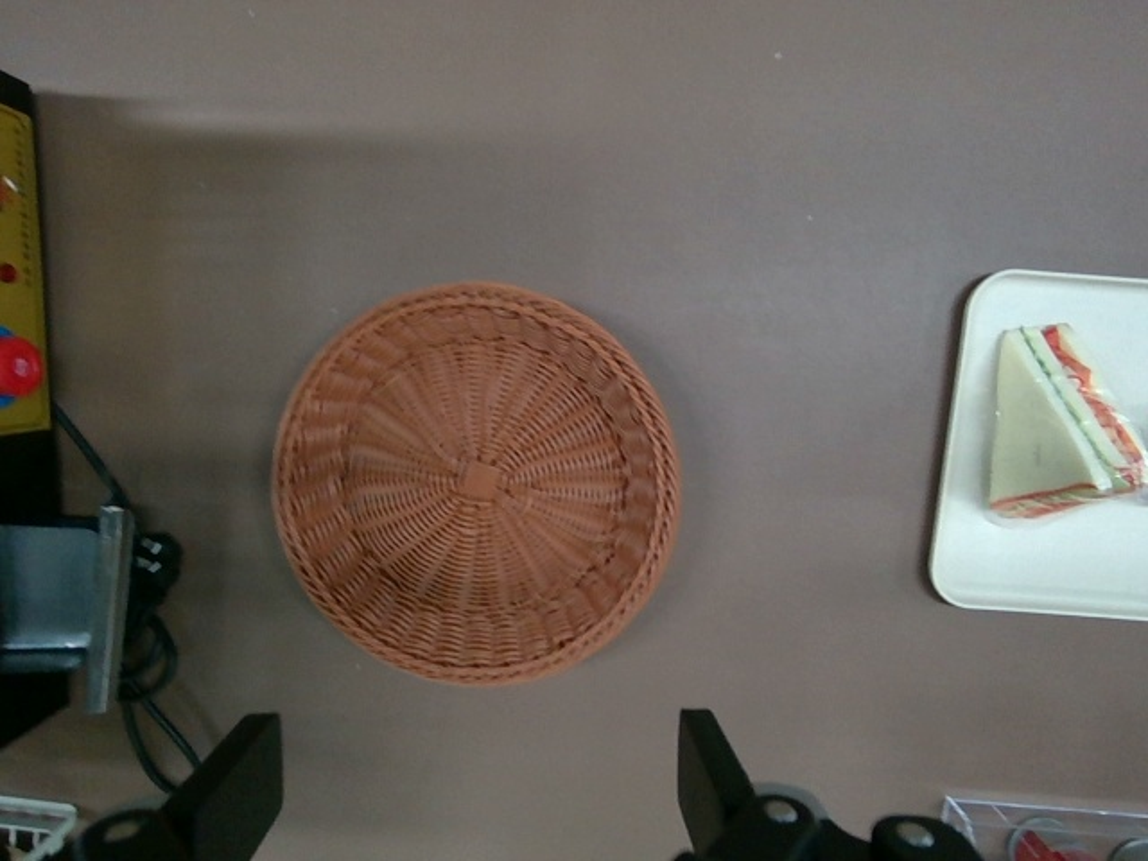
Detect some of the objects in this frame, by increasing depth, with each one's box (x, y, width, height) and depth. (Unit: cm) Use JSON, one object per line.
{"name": "sandwich", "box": [988, 325, 160, 193], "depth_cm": 47.3}
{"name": "brown wicker basket", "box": [273, 283, 407, 402], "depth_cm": 53.9}
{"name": "white rectangular tray", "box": [931, 271, 217, 348], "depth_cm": 55.5}

